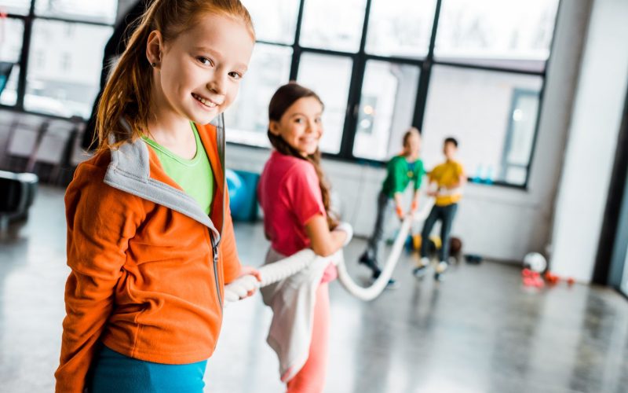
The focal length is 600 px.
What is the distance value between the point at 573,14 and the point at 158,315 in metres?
7.61

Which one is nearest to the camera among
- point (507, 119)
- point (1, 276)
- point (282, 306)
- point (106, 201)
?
point (106, 201)

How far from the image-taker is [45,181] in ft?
27.9

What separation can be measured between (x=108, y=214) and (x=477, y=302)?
4346mm

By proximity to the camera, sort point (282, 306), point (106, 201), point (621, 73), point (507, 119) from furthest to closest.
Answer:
1. point (507, 119)
2. point (621, 73)
3. point (282, 306)
4. point (106, 201)

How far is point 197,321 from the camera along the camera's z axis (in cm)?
103

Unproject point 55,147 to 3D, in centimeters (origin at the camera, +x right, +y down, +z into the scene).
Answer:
(-363, -69, 836)

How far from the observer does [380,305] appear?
4246 millimetres

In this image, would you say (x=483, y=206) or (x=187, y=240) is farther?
(x=483, y=206)

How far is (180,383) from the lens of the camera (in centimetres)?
101

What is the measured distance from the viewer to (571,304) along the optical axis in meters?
5.27

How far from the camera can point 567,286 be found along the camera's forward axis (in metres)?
6.23

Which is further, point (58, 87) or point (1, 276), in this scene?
point (58, 87)

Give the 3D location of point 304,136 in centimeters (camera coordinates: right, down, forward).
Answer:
(-3, -18, 180)

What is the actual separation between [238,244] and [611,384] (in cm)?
352

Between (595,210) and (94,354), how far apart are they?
6.62 metres

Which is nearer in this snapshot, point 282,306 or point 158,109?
point 158,109

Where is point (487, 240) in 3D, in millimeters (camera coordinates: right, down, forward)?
(2209, 553, 7562)

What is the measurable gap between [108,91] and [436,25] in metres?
7.34

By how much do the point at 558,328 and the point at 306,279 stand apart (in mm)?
3185

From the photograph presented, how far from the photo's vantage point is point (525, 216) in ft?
24.7

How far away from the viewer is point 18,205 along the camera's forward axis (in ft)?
16.9

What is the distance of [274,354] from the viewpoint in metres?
3.01
